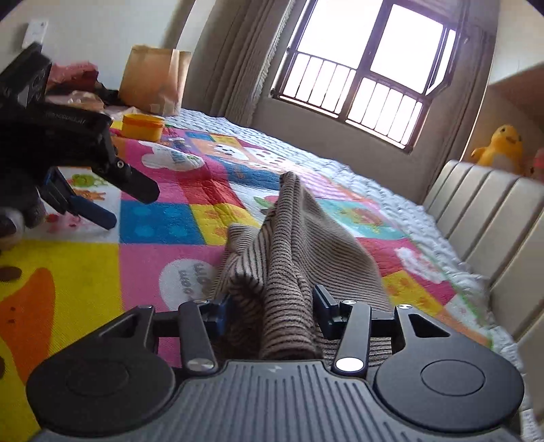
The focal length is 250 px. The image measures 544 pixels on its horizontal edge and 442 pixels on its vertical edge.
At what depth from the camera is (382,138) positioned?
192.9cm

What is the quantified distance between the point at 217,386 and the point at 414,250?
0.534 metres

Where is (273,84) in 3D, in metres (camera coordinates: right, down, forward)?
(-0.025, -1.355, 2.065)

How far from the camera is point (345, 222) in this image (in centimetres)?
50.6

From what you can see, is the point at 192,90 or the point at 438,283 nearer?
the point at 438,283

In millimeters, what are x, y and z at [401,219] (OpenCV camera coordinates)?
(396, -37, 736)

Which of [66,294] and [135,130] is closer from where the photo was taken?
[66,294]

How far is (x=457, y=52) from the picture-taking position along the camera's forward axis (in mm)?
1009

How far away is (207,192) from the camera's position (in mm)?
389

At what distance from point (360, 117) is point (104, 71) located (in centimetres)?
204.6

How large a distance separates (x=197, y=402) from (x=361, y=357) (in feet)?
0.143

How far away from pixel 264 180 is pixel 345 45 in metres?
2.154

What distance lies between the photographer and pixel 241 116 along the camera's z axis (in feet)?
6.976

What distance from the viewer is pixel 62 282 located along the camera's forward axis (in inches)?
5.88

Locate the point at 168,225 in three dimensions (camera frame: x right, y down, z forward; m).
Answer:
(-0.126, -0.007, 0.279)

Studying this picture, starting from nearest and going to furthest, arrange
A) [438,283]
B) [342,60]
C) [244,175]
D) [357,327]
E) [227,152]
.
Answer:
[357,327] → [438,283] → [244,175] → [227,152] → [342,60]

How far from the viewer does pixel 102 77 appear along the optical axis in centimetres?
110.2

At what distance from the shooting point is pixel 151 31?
121.0cm

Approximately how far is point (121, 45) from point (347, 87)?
6.074 ft

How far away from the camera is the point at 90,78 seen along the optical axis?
841 millimetres

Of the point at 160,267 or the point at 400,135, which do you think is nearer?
the point at 160,267

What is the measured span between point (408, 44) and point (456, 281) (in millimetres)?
2339

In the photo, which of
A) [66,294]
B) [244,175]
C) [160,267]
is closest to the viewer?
[66,294]
